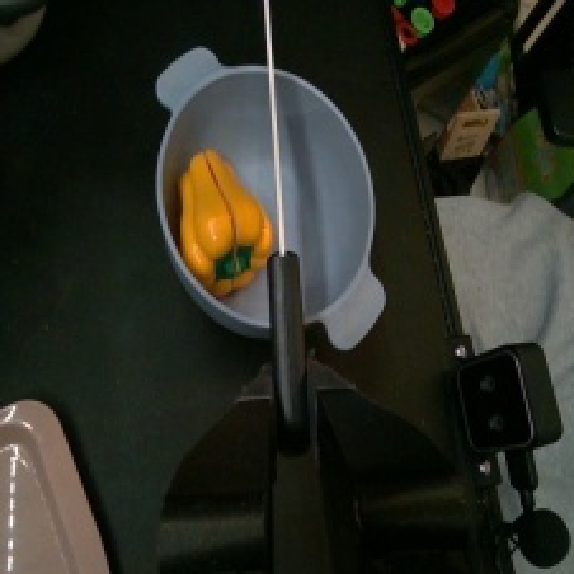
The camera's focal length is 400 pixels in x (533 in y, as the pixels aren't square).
Give me the range from the camera to the handle at <184, 74>.
Answer:
about 0.212 metres
Could you tell me how far apart the handle at <184, 74> and the shiny yellow pepper at <227, 234> really are?
Answer:
about 0.072 metres
What depth does the camera see the shiny yellow pepper at?
Answer:
about 0.200 metres
